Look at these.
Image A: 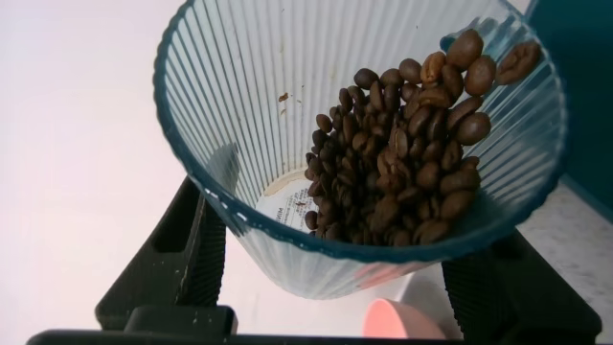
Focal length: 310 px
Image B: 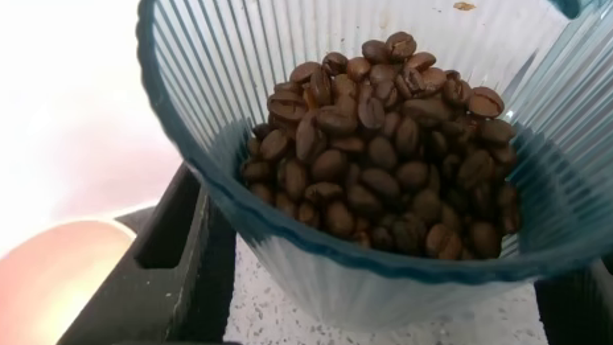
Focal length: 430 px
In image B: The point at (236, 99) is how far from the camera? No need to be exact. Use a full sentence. Seen from the camera, the point at (236, 99) lies at a depth of 12 cm.
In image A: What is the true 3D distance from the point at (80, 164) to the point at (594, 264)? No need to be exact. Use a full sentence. From the point at (80, 164) to the point at (594, 264) it is 53 cm.
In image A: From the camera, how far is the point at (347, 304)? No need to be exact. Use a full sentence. From the lens, the point at (347, 304) is about 48 cm away.
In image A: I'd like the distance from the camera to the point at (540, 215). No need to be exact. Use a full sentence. Relative to the camera, the point at (540, 215) sits at a depth of 25 cm.
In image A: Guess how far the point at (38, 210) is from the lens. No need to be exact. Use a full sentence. Relative to the camera, the point at (38, 210) sits at a depth of 42 cm.
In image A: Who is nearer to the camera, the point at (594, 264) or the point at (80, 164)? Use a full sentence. In the comparison between the point at (594, 264) and the point at (80, 164), the closer to the camera is the point at (594, 264).
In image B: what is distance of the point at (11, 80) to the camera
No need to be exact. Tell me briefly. The point at (11, 80) is at a depth of 25 cm.
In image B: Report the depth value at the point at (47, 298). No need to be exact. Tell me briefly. The point at (47, 298) sits 28 cm from the camera.
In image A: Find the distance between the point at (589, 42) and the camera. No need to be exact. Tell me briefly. The depth at the point at (589, 42) is 18 cm.
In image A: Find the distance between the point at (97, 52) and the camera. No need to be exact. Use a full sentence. The distance between the lens and the point at (97, 52) is 37 cm.
